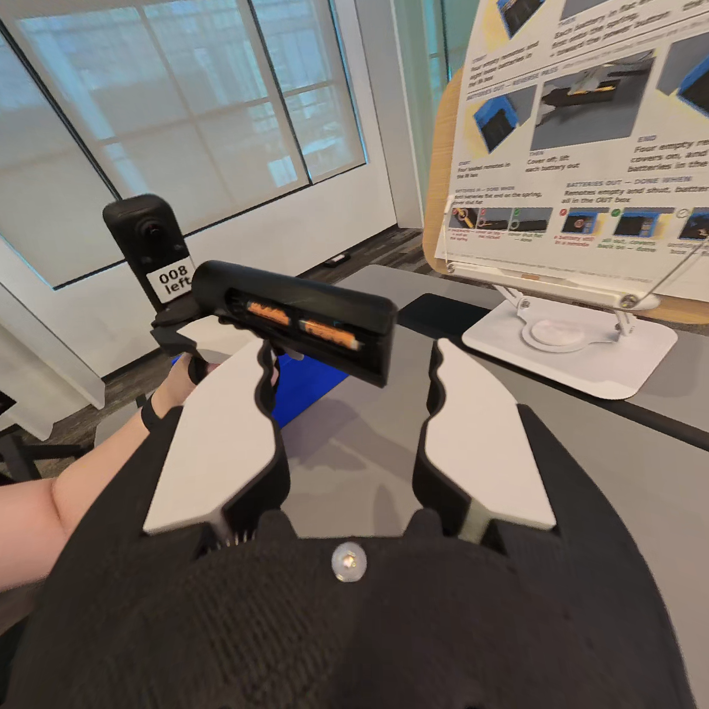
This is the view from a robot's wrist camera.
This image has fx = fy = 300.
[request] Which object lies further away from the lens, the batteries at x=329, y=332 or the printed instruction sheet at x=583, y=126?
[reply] the printed instruction sheet
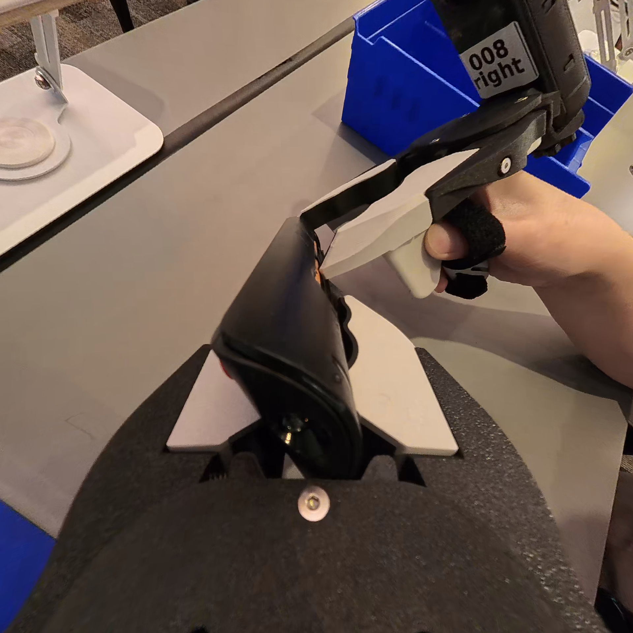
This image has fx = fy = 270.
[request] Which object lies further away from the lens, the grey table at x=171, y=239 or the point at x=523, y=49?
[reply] the grey table at x=171, y=239
